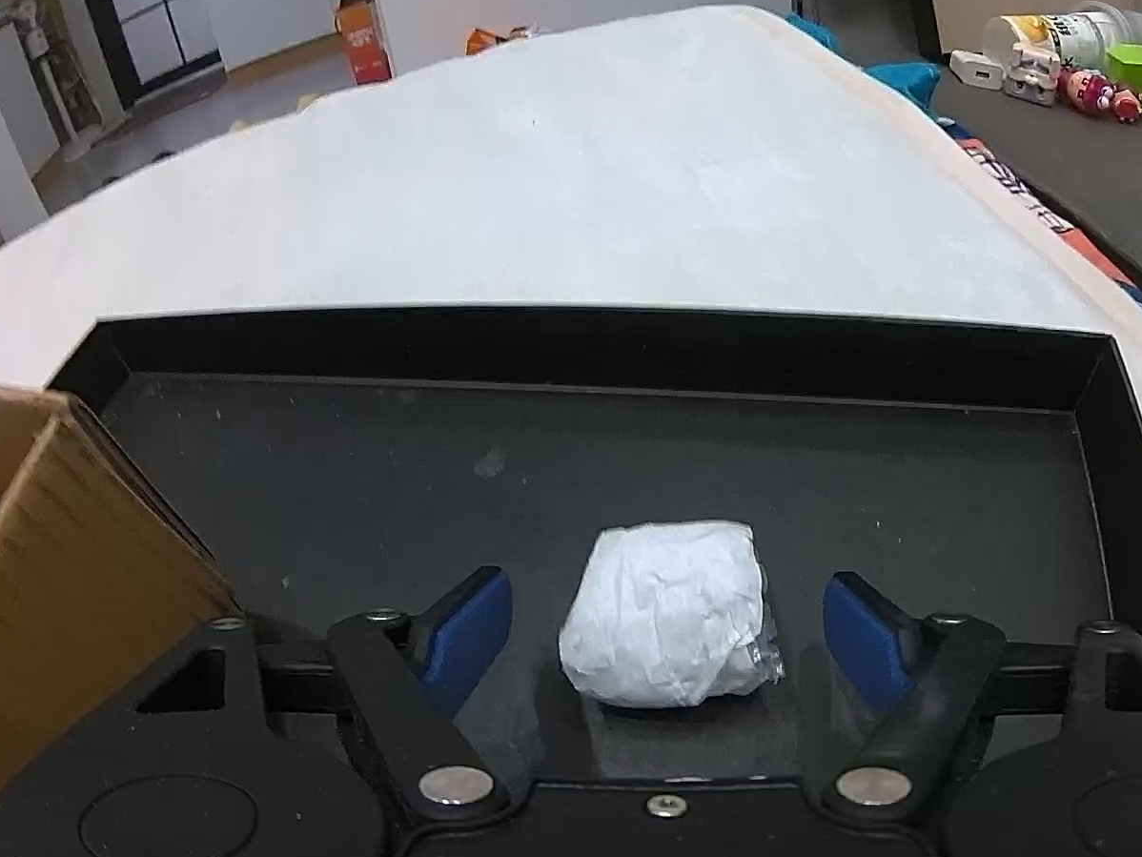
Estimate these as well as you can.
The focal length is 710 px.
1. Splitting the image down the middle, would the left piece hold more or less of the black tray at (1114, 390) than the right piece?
less
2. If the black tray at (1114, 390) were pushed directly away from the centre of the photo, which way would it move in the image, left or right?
right
